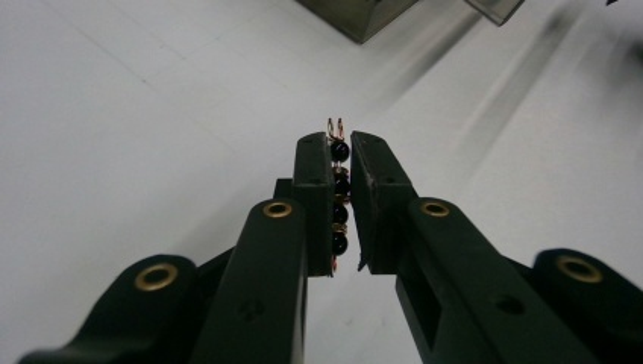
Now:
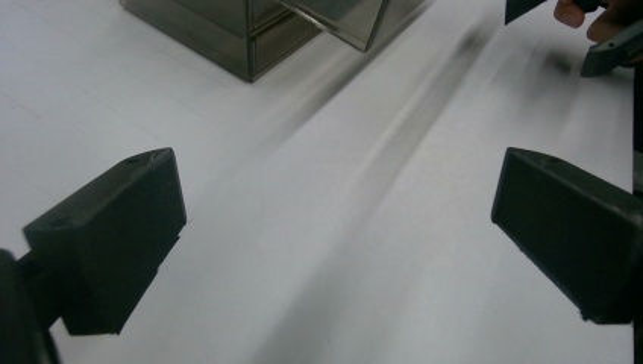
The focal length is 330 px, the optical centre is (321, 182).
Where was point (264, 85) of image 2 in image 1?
[371, 48]
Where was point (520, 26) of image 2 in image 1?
[605, 12]
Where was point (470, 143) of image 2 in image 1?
[556, 122]
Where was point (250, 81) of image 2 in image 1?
[360, 42]
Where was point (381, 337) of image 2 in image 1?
hidden
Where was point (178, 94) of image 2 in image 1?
[297, 48]
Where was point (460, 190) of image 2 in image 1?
[547, 163]
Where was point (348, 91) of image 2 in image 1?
[446, 61]
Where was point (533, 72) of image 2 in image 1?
[616, 59]
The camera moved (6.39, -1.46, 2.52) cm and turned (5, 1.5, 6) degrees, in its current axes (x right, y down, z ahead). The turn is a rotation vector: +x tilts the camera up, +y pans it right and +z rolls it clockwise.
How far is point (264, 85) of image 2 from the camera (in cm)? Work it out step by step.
Match in image 1: (371, 48)
Lens distortion: small
Corrected for the turn = (371, 48) rotated by (-5, -1.5, -6) degrees = (348, 77)
Shift in x = 348 - 264 = 84 px
Pixels from centre = 348 - 321 = 27 px
Depth = (focal length * move right - pixels from centre * move ahead) / shift = (330 * 6.39 - 27 * 2.52) / 84 = (2108.7 - 68.04) / 84 = 2040.66 / 84 = 24.3 cm
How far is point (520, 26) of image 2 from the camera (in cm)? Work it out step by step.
Match in image 1: (605, 12)
Lens distortion: small
Corrected for the turn = (605, 12) rotated by (-5, -1.5, -6) degrees = (562, 24)
Shift in x = 562 - 520 = 42 px
Pixels from centre = 562 - 321 = 241 px
Depth = (focal length * move right - pixels from centre * move ahead) / shift = (330 * 6.39 - 241 * 2.52) / 42 = (2108.7 - 607.32) / 42 = 1501.38 / 42 = 35.7 cm
